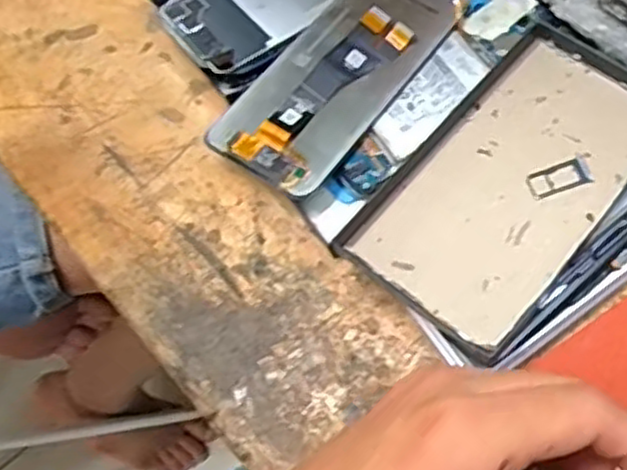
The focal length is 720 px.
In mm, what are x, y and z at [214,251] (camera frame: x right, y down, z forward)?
(-47, 8, 394)

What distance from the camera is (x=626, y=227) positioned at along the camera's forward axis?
1.117 ft

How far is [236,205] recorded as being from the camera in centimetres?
40.4

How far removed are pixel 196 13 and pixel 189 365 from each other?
20.3cm

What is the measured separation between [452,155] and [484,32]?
8.8 centimetres

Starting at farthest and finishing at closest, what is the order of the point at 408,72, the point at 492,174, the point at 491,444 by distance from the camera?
1. the point at 408,72
2. the point at 492,174
3. the point at 491,444

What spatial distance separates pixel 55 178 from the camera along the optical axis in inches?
16.89

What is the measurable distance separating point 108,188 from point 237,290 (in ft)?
0.315

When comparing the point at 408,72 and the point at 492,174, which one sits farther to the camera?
the point at 408,72

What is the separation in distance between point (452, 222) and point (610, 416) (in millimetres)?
152

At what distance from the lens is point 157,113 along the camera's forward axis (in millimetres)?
440

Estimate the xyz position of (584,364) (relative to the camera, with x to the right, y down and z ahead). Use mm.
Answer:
(126, 61, 322)

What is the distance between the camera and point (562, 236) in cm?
33.8

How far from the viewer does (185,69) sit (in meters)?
0.447

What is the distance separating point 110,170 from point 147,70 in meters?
0.068

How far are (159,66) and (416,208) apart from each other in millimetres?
186

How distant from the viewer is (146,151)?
429 mm

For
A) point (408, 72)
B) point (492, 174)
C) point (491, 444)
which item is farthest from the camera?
point (408, 72)

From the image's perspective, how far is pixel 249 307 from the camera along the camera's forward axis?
0.378 meters

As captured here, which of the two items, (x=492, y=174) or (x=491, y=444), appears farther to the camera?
(x=492, y=174)

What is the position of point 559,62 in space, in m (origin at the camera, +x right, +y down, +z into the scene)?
(0.135, -0.096, 0.378)

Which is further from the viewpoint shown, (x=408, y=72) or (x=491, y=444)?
(x=408, y=72)

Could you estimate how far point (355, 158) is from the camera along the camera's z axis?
385 mm
